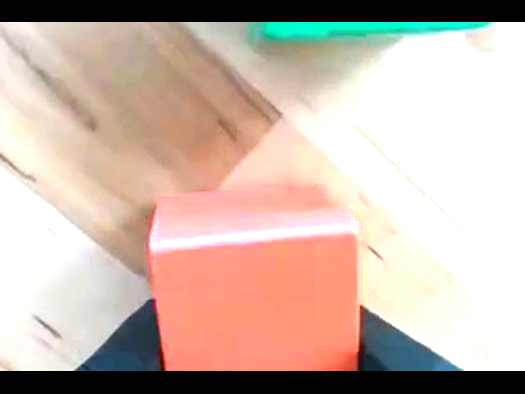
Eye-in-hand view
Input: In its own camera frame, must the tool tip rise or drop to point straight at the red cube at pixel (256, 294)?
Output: Up.
